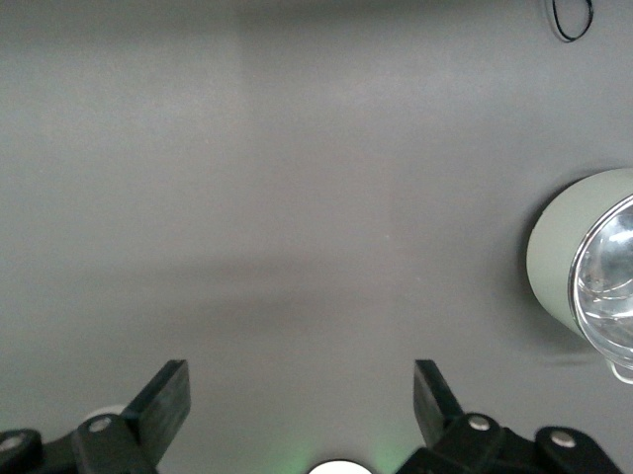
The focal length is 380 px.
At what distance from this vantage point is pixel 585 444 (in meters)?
0.093

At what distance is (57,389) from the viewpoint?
27.15 inches

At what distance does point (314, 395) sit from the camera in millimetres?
667

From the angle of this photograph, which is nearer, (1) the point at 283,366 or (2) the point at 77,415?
(1) the point at 283,366

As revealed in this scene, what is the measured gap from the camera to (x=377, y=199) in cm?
58.0

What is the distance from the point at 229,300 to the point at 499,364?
462 millimetres

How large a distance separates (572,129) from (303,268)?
442mm

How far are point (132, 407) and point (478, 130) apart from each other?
55.8 cm

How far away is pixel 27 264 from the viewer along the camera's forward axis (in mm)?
633

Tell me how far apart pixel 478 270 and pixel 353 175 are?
9.69 inches

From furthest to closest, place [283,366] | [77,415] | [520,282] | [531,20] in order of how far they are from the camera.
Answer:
1. [77,415]
2. [283,366]
3. [520,282]
4. [531,20]

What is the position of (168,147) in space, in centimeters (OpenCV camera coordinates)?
(-22.7, -13.7, 57.5)

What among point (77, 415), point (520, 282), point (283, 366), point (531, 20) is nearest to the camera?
point (531, 20)

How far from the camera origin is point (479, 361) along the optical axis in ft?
2.085

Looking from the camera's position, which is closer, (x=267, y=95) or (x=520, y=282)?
(x=267, y=95)

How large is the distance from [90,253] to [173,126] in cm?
25.4

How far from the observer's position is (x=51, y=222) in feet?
2.013

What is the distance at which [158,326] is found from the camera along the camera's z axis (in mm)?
649

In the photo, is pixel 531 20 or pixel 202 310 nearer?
pixel 531 20

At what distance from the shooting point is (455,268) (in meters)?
0.599

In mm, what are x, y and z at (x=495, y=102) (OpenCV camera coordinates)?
(249, -193, 538)

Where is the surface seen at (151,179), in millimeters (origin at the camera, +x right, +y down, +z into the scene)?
(-258, -92, 588)

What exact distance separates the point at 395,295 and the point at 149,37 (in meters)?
0.530
